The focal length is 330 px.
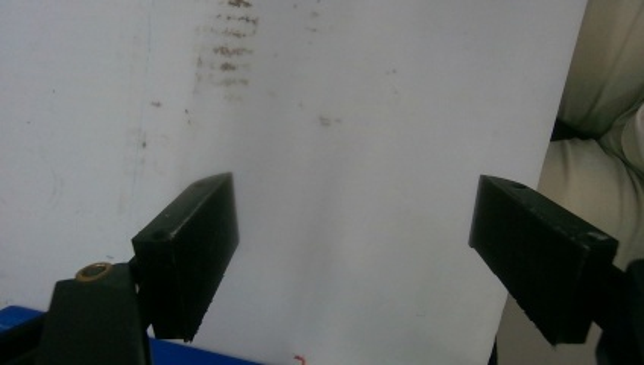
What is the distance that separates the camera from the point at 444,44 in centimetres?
23.1

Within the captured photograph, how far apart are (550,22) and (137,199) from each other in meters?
0.325

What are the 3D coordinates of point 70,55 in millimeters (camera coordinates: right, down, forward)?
(-186, -94, 241)

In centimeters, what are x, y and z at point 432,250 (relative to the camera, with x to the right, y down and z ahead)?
(8.2, 5.0, 24.7)

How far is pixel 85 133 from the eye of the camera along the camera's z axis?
0.811 feet

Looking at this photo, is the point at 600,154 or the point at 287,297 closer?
the point at 287,297

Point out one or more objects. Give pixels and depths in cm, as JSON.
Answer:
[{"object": "white mat", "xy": [342, 114], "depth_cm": 23.9}]

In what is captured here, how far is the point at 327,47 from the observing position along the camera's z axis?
234mm

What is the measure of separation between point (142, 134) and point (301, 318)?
18.5 cm

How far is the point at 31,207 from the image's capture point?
255mm

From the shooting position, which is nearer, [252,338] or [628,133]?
[252,338]

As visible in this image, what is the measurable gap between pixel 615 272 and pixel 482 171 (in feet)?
0.599

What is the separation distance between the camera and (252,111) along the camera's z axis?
0.241 metres

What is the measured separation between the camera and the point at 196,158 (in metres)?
0.246

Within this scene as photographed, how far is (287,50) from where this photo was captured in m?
0.235

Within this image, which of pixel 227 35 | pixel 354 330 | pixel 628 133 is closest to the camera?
pixel 227 35

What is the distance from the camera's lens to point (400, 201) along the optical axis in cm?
24.4

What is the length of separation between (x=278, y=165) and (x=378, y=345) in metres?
0.160
